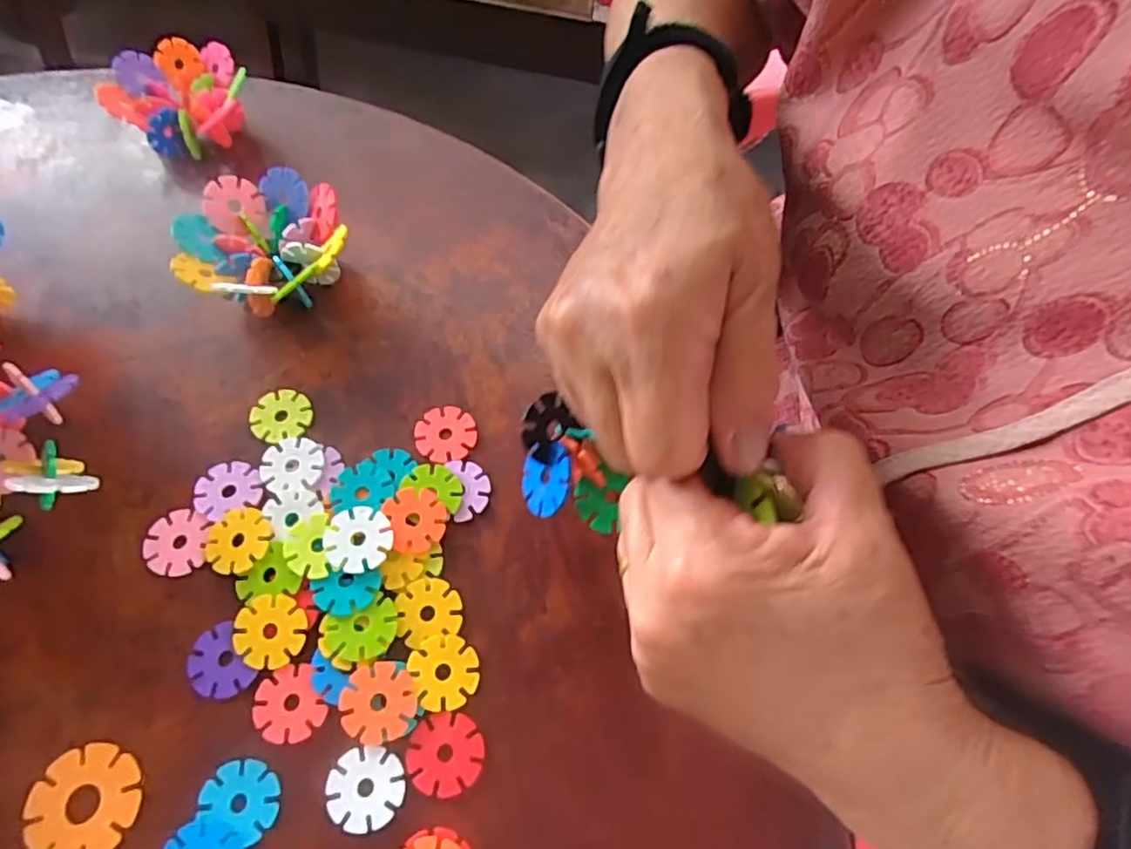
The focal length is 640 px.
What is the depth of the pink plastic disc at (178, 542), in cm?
30.9
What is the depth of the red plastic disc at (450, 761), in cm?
27.4
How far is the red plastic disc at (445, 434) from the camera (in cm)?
34.1
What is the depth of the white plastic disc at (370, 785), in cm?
26.8
